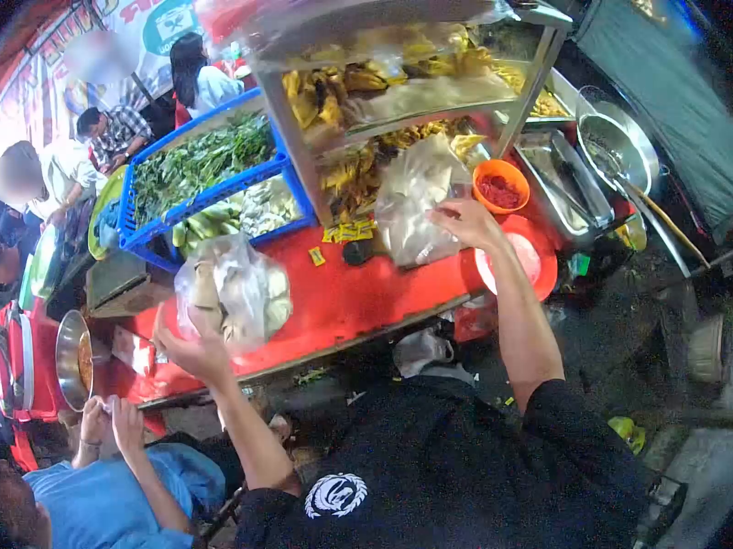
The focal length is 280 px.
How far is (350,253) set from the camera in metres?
0.62

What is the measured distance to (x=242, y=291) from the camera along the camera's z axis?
477 mm

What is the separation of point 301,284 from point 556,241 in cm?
65.6

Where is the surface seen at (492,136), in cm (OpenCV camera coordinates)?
(38.3, -42.3, 72.1)

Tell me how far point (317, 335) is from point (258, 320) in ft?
0.47

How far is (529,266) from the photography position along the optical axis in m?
0.58

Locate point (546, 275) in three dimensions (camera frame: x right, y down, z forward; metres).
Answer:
(0.439, -0.001, 0.586)

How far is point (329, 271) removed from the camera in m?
0.63

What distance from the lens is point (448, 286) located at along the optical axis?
0.62 m

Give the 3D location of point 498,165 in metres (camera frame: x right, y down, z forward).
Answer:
(0.346, -0.288, 0.644)

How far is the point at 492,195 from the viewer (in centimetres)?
64.2

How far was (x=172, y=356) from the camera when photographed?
332mm

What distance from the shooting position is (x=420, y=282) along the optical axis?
0.63 metres

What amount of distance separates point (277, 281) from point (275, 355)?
175 millimetres

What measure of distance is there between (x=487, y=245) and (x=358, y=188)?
33.7 centimetres

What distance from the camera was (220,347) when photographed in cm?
34.4

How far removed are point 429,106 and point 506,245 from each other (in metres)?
0.30
